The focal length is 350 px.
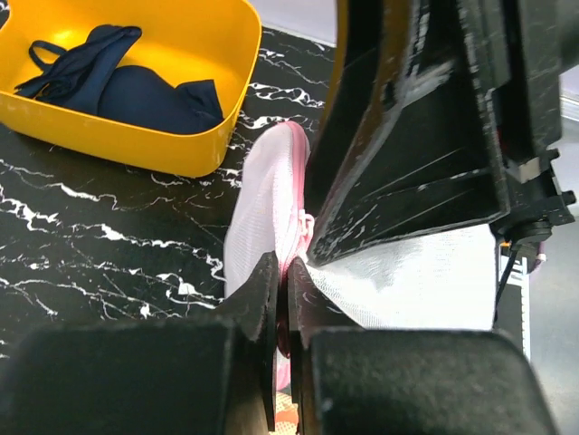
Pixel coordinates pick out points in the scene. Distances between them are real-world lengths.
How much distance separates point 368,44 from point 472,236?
125 millimetres

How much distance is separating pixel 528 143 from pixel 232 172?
1.226 feet

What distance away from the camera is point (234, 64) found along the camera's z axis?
47.8 centimetres

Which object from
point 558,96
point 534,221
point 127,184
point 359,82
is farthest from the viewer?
point 127,184

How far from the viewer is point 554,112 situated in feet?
0.373

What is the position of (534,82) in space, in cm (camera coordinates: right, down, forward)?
(7.4, -4.2, 10.6)

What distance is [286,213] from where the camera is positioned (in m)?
0.141

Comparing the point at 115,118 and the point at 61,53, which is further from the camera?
the point at 61,53

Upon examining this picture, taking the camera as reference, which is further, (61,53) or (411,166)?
(61,53)

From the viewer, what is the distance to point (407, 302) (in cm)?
18.1

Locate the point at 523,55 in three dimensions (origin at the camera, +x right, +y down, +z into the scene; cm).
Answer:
(6.7, -4.8, 10.1)

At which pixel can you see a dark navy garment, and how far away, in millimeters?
[137, 91], 414 millimeters

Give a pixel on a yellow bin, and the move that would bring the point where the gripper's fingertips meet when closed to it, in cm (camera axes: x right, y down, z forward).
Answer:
(118, 146), offset (-18.2, -9.9, 22.5)

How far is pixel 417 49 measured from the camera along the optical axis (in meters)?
0.094

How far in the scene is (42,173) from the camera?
1.374 ft

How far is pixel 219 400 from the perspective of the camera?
0.104ft

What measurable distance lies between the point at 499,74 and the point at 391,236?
0.071 meters

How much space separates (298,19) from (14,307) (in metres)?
0.550

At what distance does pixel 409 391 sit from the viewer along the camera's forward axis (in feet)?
0.100
